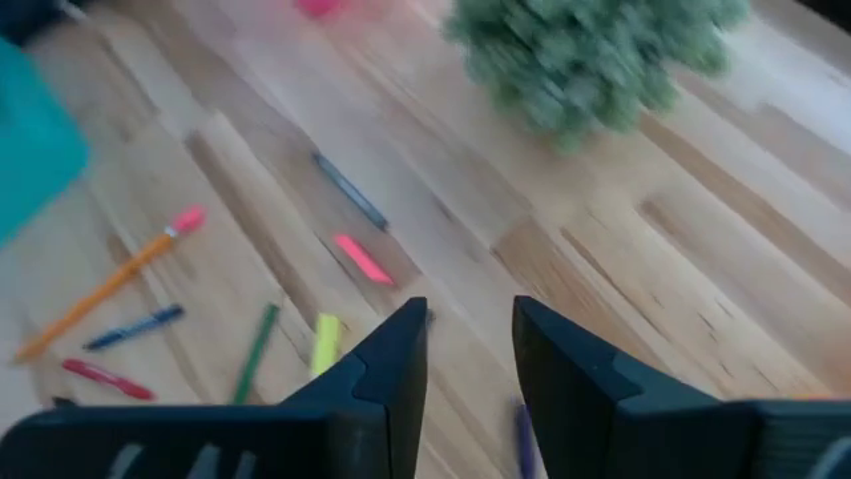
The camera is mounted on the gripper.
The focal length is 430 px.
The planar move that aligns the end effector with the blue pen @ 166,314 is 0.217 m to the left and 0.113 m down.
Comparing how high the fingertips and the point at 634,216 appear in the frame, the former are lower.
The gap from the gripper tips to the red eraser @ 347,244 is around 0.203 m.
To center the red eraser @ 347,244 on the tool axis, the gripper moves 0.071 m to the left and 0.052 m down.
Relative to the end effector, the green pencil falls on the left.
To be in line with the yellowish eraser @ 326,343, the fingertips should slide 0.083 m to the left.
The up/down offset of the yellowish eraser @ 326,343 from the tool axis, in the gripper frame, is 0.111 m down.
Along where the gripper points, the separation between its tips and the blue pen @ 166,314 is 0.193 m.
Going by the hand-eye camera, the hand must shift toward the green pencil down.
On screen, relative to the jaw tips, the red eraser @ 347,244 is higher.
